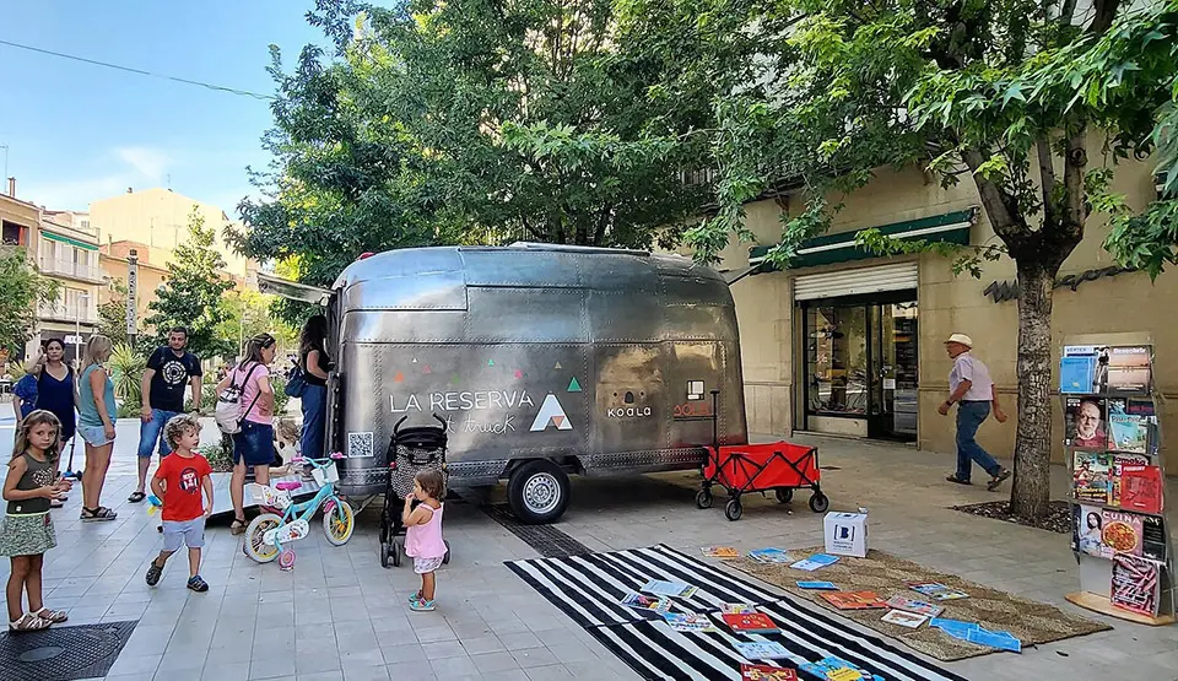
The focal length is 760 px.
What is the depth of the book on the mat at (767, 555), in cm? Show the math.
Endpoints: (749, 556), (789, 556)
Physical size ≈ 35.1 cm
Size in pixels = 789 - 749 = 40 px
Depth = focal length × physical size / size in pixels = 760 × 35.1 / 40 = 666.9 cm
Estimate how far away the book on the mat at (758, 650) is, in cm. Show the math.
Endpoints: (733, 644), (791, 655)
Physical size ≈ 35.5 cm
Size in pixels = √((791 - 733)² + (655 - 644)²) = 59 px
Depth = focal length × physical size / size in pixels = 760 × 35.5 / 59 = 457.3 cm
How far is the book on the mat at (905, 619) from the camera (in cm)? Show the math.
Endpoints: (884, 614), (924, 623)
Physical size ≈ 27.0 cm
Size in pixels = √((924 - 884)² + (623 - 614)²) = 41 px
Depth = focal length × physical size / size in pixels = 760 × 27.0 / 41 = 500.5 cm
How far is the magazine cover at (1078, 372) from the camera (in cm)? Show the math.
Endpoints: (1078, 355), (1078, 394)
Physical size ≈ 28.6 cm
Size in pixels = 394 - 355 = 39 px
Depth = focal length × physical size / size in pixels = 760 × 28.6 / 39 = 557.3 cm
